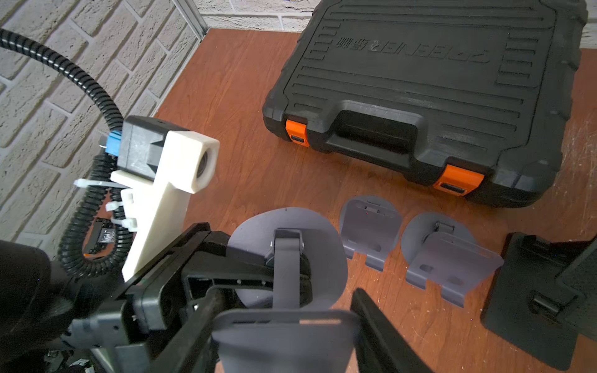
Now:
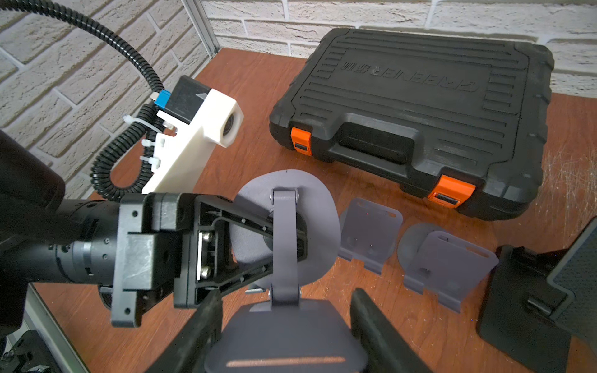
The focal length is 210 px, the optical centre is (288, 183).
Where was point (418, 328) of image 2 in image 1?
[421, 319]
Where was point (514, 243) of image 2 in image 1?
[525, 230]
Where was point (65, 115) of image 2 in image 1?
[62, 126]
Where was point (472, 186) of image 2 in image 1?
[480, 176]
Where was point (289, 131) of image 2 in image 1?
[284, 125]
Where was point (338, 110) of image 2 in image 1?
[333, 98]
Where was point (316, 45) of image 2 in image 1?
[309, 16]
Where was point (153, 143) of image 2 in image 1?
moved
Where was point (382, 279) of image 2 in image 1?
[385, 273]
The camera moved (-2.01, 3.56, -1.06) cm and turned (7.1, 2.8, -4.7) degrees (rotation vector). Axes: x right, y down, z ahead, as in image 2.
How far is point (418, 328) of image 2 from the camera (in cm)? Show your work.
Same point in image 1: (421, 319)
Lens distortion: small, but non-square pixels can throw off triangulation
Depth by eye: about 25.3 cm
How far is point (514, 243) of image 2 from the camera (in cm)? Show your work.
Same point in image 1: (525, 230)
Lens distortion: small
Corrected for the turn = (525, 230) rotated by (-7.1, -2.8, 4.7) degrees = (506, 274)
Parallax in y = 274 - 243 = 31 px
Pixels from centre = 274 - 183 = 91 px
Depth = (focal length * move down - pixels from centre * move ahead) / parallax = (210 * 3.56 - 91 * (-1.06)) / 31 = (747.6 - (-96.46)) / 31 = 844.06 / 31 = 27.2 cm
